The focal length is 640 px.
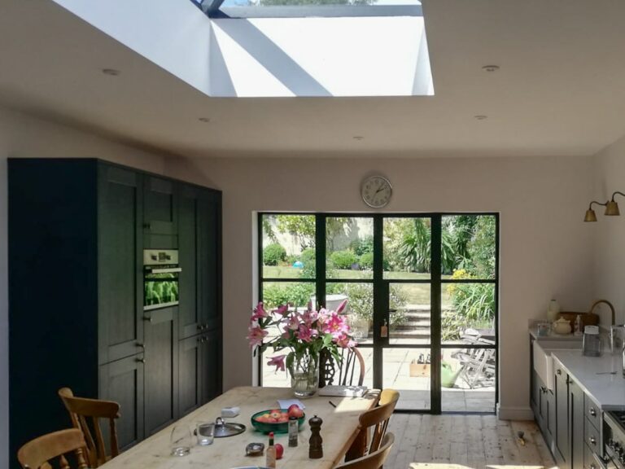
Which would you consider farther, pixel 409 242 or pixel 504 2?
pixel 409 242

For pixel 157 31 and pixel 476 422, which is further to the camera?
pixel 476 422

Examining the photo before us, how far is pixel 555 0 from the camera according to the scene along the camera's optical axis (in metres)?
2.30

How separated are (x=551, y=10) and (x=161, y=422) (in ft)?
13.3

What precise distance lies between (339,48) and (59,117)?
2025 mm

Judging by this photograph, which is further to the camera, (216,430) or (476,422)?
(476,422)

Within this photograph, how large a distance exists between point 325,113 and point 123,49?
1.67 meters

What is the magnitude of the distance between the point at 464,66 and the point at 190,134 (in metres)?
2.66

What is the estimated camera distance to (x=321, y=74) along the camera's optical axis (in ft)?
12.4

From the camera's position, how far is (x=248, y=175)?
647 centimetres

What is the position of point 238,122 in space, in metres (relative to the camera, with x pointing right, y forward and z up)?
(-0.53, 4.60, 0.80)

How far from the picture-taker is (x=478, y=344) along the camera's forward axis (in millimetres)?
6379

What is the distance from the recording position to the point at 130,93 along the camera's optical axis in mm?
3747

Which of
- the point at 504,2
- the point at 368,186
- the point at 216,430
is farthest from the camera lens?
the point at 368,186

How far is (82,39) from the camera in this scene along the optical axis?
2.77 m

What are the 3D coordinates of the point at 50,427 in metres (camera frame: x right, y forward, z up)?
(-1.62, 4.06, -1.20)

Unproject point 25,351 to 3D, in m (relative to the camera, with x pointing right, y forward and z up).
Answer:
(-1.80, 4.11, -0.73)

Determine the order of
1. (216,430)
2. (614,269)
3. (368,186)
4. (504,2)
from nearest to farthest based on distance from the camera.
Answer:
(504,2), (216,430), (614,269), (368,186)

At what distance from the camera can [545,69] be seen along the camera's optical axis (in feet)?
10.3

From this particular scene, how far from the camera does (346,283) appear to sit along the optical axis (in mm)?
6557

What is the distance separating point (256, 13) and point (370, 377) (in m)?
3.97

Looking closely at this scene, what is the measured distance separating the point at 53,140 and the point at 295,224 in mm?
2669

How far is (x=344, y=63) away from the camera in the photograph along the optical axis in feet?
12.3
